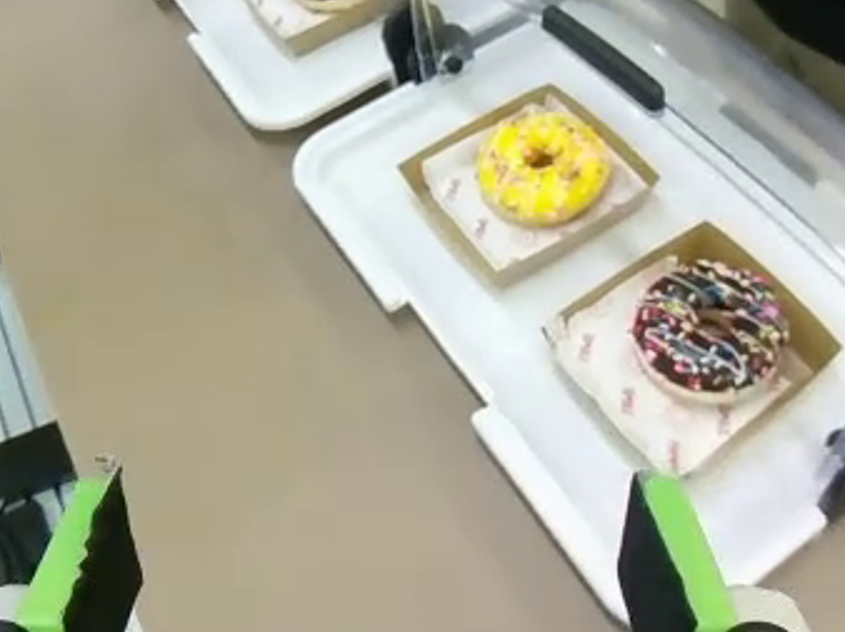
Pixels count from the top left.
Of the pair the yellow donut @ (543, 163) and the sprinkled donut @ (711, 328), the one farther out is the yellow donut.
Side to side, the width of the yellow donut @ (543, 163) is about 9.3cm.
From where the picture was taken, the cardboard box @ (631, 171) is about 62.7cm away.
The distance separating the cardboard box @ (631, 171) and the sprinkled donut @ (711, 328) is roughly 15.5cm.
